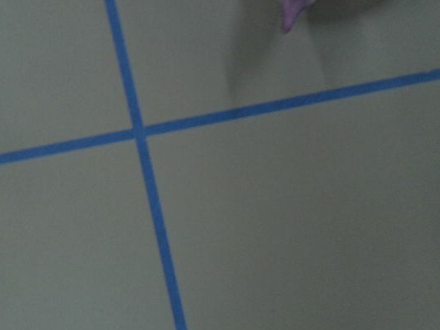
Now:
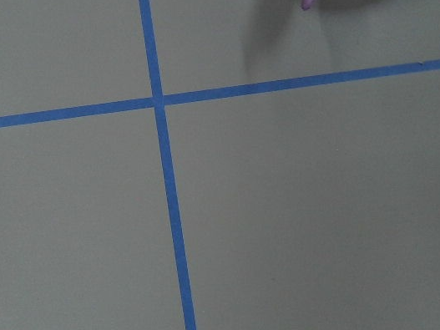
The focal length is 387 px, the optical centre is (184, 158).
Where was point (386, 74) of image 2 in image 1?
[385, 89]
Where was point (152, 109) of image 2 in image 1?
[133, 140]
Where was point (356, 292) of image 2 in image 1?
[359, 326]
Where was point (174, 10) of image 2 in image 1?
[152, 34]
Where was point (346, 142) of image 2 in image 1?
[342, 165]
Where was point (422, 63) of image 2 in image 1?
[425, 73]
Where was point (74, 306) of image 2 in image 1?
out of view
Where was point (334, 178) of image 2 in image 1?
[331, 204]
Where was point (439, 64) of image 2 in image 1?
out of view
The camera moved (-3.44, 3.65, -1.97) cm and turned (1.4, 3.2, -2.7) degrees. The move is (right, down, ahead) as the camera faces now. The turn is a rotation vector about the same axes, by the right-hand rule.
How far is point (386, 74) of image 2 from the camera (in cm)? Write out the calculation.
Match in image 1: (385, 89)
Lens distortion: small
Corrected for the turn = (385, 89) rotated by (-1.4, -3.2, 2.7) degrees = (360, 109)
Shift in y = 109 - 74 = 35 px
Pixels from centre = 109 - 158 = -49 px
Depth = (focal length * move down - pixels from centre * move ahead) / shift = (387 * 3.65 - (-49) * (-1.97)) / 35 = (1412.55 - 96.53) / 35 = 1316.02 / 35 = 37.6 cm
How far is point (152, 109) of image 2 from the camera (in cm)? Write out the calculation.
Match in image 1: (133, 140)
Lens distortion: small
Corrected for the turn = (133, 140) rotated by (-1.4, -3.2, 2.7) degrees = (112, 146)
Shift in x = 112 - 152 = -40 px
Pixels from centre = 112 - 184 = -72 px
Depth = (focal length * move right - pixels from centre * move ahead) / shift = (387 * (-3.44) - (-72) * (-1.97)) / (-40) = (-1331.28 - 141.84) / (-40) = -1473.12 / (-40) = 36.8 cm
